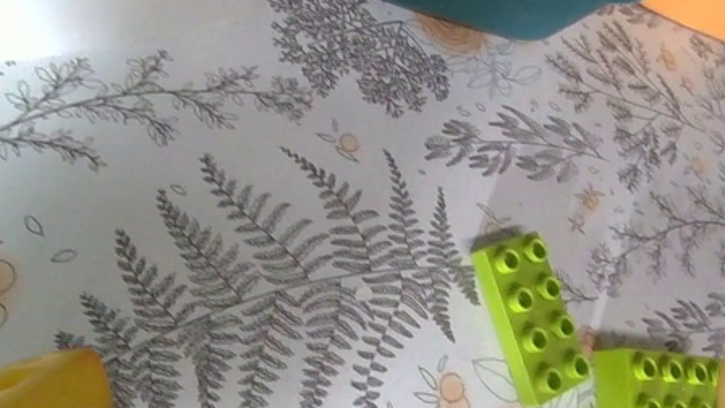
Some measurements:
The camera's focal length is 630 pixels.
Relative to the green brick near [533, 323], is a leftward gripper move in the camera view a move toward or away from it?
away from
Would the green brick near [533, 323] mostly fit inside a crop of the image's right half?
yes
